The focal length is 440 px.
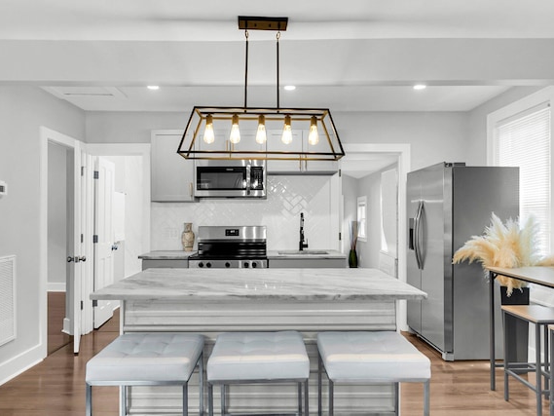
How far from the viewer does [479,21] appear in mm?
2768

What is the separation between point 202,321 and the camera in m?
2.61

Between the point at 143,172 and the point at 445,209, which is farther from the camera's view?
the point at 143,172

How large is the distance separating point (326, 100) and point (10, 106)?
2.92m

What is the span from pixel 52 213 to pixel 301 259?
517 centimetres

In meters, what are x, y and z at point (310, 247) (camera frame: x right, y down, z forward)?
(0.39, 0.47, 5.21)

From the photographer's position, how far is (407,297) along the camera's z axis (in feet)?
7.66

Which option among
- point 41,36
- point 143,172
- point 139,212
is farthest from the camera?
point 139,212

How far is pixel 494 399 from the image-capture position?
10.5 feet

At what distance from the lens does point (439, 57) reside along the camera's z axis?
3042 mm

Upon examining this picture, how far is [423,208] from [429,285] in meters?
0.76

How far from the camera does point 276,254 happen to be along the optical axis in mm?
4821

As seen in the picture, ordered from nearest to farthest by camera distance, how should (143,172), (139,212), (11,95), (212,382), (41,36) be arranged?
(212,382)
(41,36)
(11,95)
(143,172)
(139,212)

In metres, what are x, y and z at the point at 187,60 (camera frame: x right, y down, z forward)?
(-0.62, -1.02, 3.06)

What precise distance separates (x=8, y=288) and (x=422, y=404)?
3.27 m

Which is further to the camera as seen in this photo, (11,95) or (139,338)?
(11,95)

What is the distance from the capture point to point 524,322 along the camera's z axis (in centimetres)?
355

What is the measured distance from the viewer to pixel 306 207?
17.2ft

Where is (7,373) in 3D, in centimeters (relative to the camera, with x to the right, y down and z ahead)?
(-215, 132, 351)

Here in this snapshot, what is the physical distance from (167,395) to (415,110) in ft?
13.0

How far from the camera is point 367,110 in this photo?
16.6 feet

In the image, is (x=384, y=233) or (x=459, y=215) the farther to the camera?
(x=384, y=233)

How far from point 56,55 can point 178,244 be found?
2.59 m
